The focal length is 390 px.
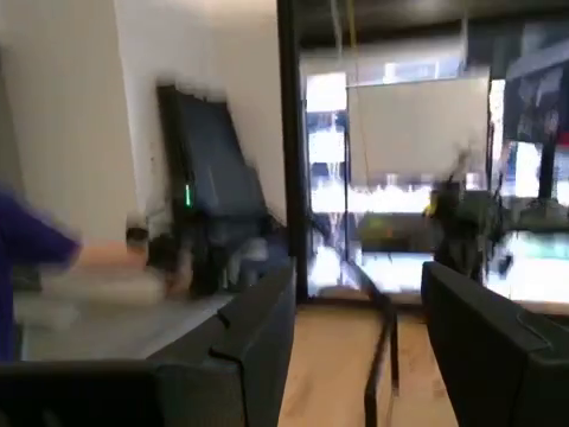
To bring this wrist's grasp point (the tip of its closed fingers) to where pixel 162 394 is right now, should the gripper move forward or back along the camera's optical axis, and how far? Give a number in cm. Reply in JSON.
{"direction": "back", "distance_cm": 7.0}

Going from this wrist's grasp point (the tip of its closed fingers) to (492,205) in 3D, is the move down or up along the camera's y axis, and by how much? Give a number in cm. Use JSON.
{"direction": "up", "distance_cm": 3.3}

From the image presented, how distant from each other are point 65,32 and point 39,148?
0.806m

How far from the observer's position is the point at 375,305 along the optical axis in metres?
0.891

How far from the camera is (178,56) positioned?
9.479ft

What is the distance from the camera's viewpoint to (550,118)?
3.808ft

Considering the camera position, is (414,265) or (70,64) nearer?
(414,265)

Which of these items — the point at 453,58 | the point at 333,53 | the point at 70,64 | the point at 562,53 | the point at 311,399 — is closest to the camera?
the point at 311,399

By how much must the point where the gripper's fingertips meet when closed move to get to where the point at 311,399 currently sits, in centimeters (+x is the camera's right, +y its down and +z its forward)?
(2.1, 27.3, 49.4)

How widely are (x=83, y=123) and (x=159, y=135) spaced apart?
48.3 cm

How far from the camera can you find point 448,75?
9.063 feet

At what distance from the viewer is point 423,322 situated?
81.9 centimetres

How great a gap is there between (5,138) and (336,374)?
122.91 inches

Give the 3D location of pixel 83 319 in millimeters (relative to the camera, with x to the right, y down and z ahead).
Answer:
(-1441, 766, 2920)

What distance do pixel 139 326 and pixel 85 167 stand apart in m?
1.151

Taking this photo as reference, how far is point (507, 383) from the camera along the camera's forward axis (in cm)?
6.1

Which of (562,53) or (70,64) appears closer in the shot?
(562,53)

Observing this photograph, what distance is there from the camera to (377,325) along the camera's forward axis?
824 millimetres

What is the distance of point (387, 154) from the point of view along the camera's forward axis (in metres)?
2.989

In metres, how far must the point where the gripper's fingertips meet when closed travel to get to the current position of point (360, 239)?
1.198

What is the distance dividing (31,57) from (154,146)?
3.227ft

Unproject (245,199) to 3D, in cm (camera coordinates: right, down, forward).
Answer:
(-28.7, -10.5, 300.4)

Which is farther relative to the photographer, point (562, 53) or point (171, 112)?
point (171, 112)

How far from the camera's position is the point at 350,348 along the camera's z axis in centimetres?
74.0

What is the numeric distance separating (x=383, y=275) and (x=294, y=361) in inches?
20.13

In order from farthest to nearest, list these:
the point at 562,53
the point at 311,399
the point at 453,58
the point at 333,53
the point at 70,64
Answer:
the point at 333,53, the point at 453,58, the point at 70,64, the point at 562,53, the point at 311,399

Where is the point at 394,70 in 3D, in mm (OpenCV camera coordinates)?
(898, -1169, 3071)
